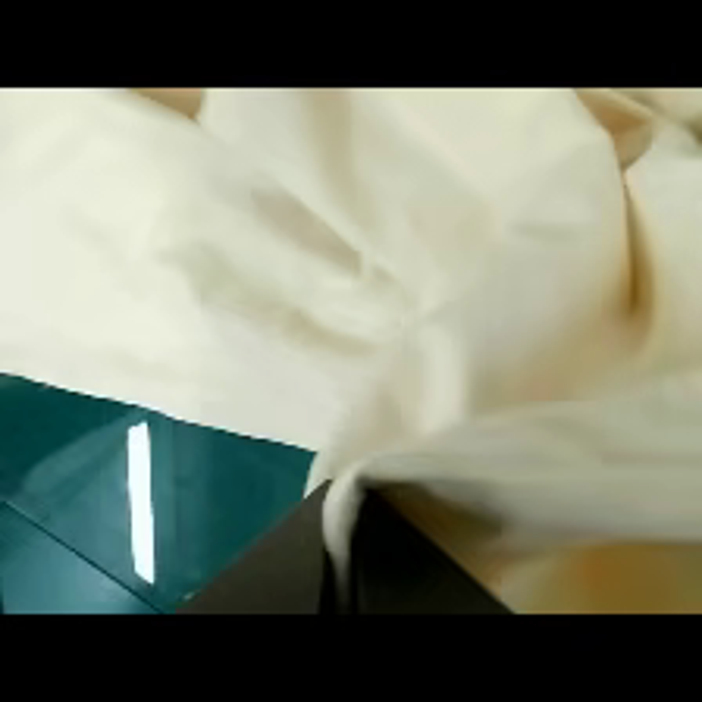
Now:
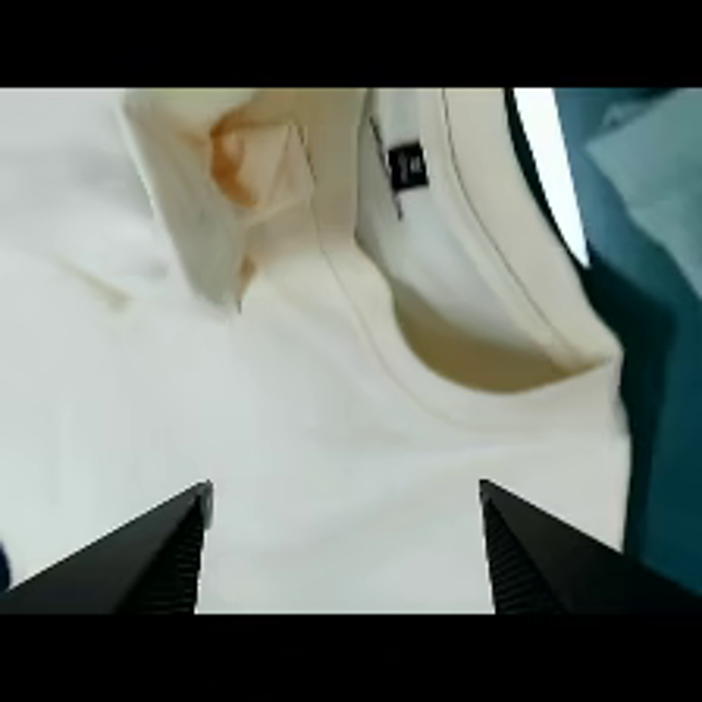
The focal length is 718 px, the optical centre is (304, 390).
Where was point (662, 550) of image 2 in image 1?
out of view
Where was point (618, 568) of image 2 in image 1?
on the gripper
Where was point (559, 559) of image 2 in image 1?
on the gripper
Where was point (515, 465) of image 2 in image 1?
out of view
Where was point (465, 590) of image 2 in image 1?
out of view
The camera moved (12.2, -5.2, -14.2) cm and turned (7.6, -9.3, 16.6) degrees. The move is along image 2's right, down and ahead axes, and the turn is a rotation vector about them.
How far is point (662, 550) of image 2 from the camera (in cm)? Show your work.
In image 1: out of view, so can't triangulate
Depth by eye ≈ 28.8 cm
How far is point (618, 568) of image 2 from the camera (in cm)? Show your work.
In image 1: it moves with the camera, so can't triangulate
Depth by eye ≈ 11.7 cm
